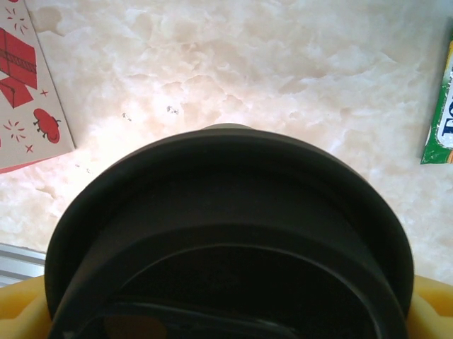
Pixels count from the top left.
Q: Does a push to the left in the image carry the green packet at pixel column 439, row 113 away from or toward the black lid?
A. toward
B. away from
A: A. toward
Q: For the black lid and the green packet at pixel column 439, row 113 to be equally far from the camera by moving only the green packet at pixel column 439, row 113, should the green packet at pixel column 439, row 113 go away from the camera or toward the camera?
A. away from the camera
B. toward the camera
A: B. toward the camera
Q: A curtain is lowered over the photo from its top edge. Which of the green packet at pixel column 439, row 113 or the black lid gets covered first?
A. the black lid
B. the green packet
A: B. the green packet
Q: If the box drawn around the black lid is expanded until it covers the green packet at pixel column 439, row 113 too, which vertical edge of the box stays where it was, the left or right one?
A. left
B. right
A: A. left
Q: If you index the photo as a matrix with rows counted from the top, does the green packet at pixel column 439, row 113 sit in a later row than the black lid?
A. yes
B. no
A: B. no
